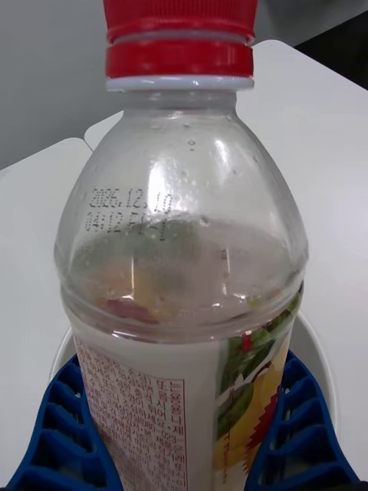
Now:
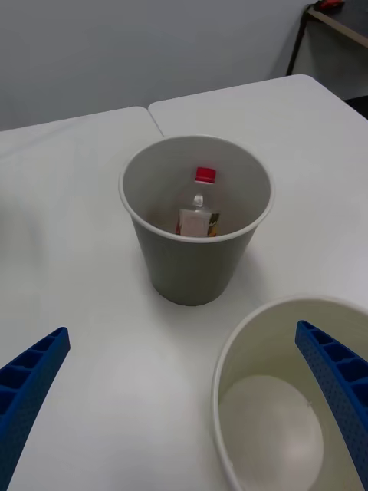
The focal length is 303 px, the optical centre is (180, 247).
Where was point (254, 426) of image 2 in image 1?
out of view
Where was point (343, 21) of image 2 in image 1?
out of view
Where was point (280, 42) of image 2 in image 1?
out of view
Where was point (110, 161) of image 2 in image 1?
[50, 238]
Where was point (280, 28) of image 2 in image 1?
out of view
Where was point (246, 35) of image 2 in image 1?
out of view
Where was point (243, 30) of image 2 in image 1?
out of view
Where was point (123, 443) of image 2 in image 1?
out of view
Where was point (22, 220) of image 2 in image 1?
out of view
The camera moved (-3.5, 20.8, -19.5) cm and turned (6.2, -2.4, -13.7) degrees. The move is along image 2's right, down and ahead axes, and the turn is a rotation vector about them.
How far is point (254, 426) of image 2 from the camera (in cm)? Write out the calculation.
In image 1: out of view, so can't triangulate
Depth by eye ≈ 43.0 cm
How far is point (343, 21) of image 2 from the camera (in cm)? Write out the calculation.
In image 1: out of view, so can't triangulate
Depth by eye ≈ 152.6 cm
